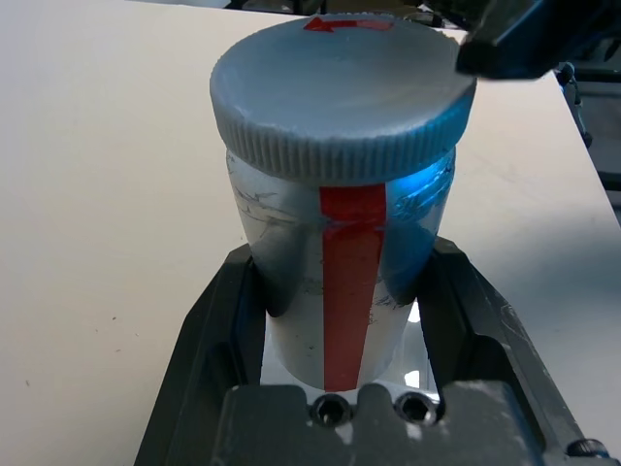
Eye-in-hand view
Camera-to-red label strip near (340, 263) range?
A. 11.6 cm
B. 8.1 cm
B. 8.1 cm
What distance separates the surface at (382, 258) from the camera?
A. 8.2 cm
B. 5.5 cm
A. 8.2 cm
the surface at (204, 415) or the surface at (281, 301) nearer to camera
A. the surface at (204, 415)
B. the surface at (281, 301)
A. the surface at (204, 415)
How far away does the surface at (310, 142) sit from the point where this was shot?
A. 3.6 cm
B. 6.1 cm
B. 6.1 cm
Work out how far the surface at (571, 290) is from the camera's viewpoint.
A. 15.7 cm
B. 25.6 cm
B. 25.6 cm
